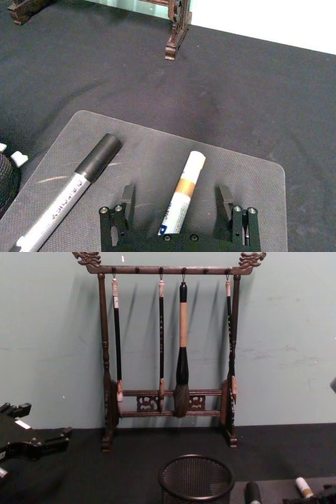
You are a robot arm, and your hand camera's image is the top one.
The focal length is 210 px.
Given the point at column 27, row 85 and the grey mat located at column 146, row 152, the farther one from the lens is the point at column 27, row 85.
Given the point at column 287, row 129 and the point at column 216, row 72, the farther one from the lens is the point at column 216, row 72.
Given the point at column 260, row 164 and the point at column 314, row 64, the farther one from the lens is the point at column 314, row 64.
